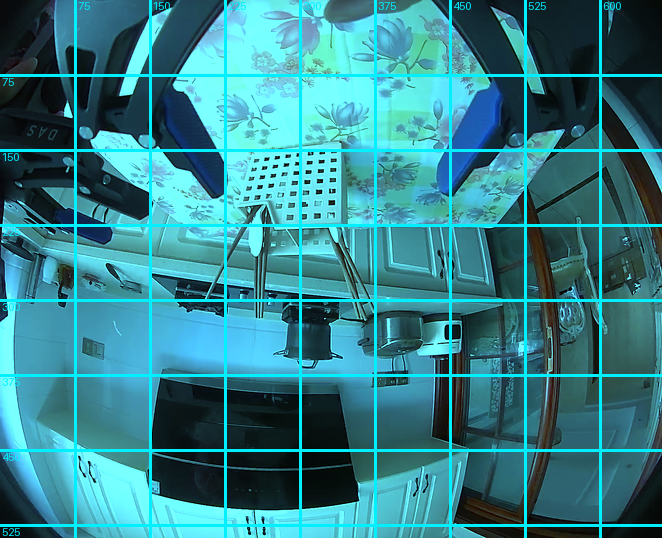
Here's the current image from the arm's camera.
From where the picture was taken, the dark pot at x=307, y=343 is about 98.2 centimetres away.
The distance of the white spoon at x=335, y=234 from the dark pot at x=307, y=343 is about 77.0 centimetres.
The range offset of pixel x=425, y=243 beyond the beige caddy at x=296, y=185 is 74.5 centimetres.
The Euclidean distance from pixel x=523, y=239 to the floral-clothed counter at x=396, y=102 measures 134.9 centimetres.
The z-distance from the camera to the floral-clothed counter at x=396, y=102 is 27.1 centimetres.
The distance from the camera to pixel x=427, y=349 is 123.1 centimetres.
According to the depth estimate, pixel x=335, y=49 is 20.3 centimetres from the camera.
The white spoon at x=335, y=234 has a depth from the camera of 30.3 centimetres.
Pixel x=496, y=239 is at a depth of 137.4 centimetres.
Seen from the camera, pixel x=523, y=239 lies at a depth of 116.1 centimetres.
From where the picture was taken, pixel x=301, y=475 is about 80.9 centimetres away.
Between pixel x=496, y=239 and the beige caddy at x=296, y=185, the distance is 151.3 centimetres.
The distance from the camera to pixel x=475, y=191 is 43.1 centimetres.
